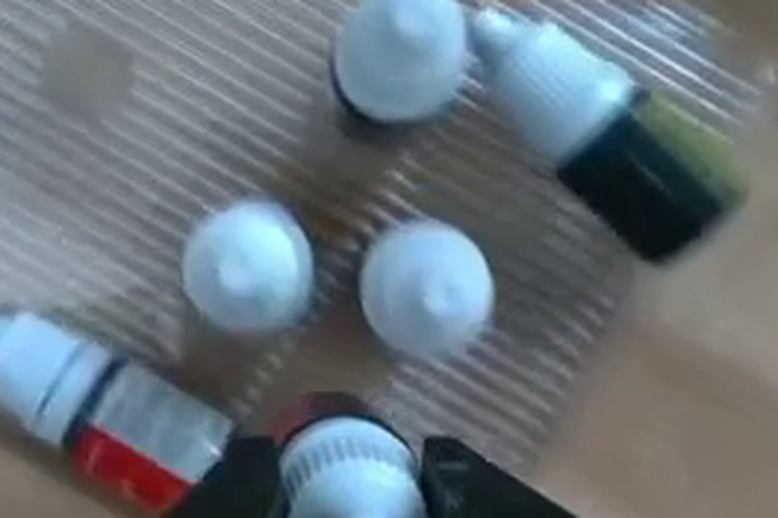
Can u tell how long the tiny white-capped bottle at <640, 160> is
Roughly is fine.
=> about 2 inches
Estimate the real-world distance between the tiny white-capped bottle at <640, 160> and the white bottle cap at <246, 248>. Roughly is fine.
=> about 2 inches
